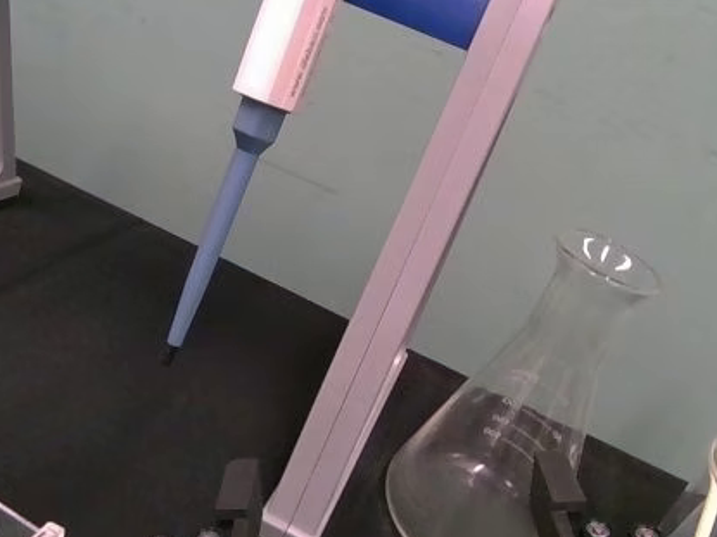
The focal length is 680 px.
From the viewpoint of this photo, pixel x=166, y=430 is 12.5 inches away.
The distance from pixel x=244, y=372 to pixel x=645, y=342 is 18.1 inches.
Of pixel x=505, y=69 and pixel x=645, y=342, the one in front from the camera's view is pixel x=505, y=69.
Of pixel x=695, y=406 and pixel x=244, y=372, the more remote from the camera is pixel x=695, y=406.
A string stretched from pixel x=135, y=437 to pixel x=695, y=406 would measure 22.8 inches.
